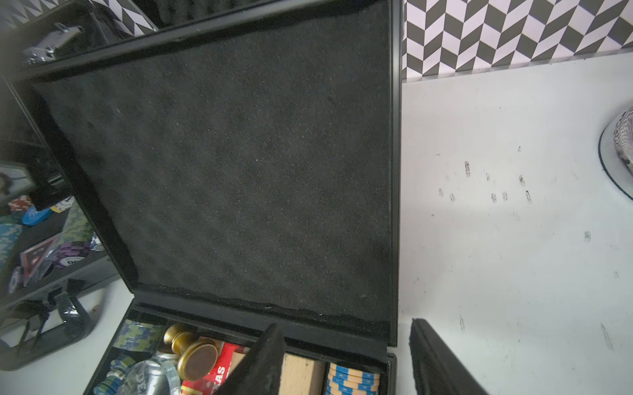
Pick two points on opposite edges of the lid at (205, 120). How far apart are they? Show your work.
Physical span: about 21.0 cm
Edge pixels: (204, 302), (206, 20)
Span in pixels = sqrt((206 - 204)^2 + (302 - 20)^2) = 282 px
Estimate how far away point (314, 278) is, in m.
0.173
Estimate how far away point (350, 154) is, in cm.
12.6
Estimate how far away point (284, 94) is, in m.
0.123
